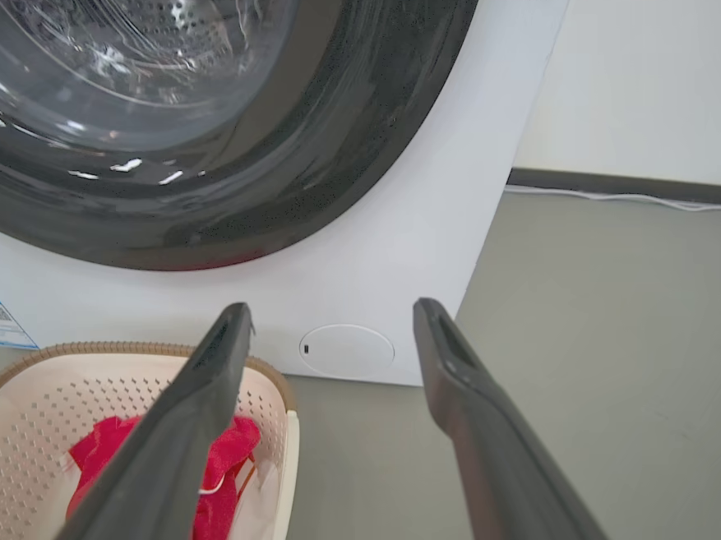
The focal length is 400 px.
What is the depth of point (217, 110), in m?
0.31
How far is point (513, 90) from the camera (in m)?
0.27
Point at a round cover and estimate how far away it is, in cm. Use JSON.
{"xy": [346, 352], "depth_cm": 50.1}
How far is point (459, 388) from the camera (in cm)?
8.1
